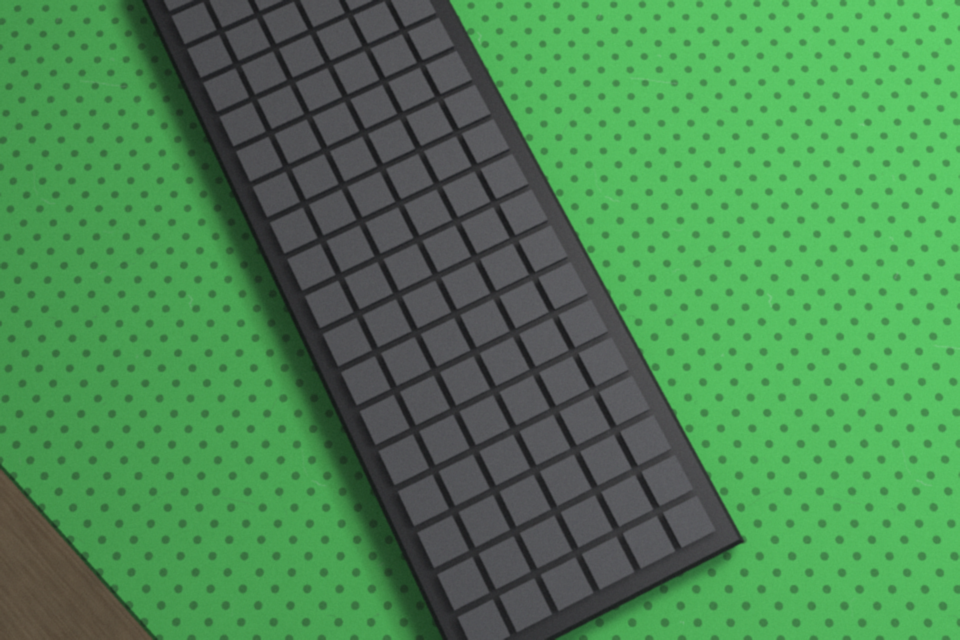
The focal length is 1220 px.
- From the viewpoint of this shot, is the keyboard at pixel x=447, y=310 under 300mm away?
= no
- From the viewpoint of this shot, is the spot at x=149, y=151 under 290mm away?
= no
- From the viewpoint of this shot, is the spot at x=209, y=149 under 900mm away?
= yes
